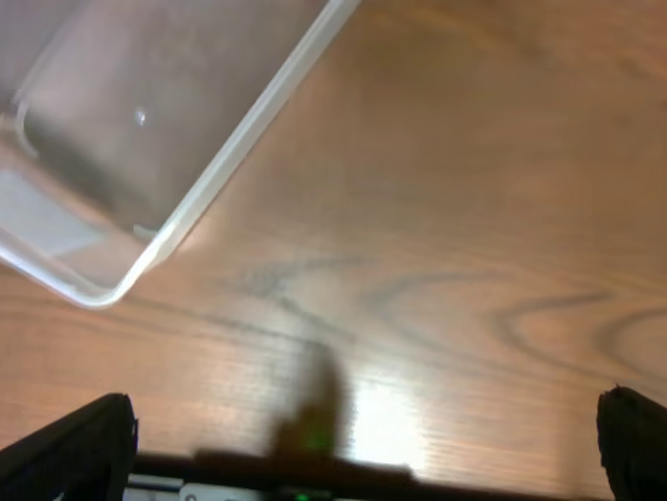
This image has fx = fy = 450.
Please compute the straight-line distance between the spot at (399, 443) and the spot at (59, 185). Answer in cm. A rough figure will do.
35cm

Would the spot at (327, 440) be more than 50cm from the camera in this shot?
no

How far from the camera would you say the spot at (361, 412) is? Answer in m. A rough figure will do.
0.40m

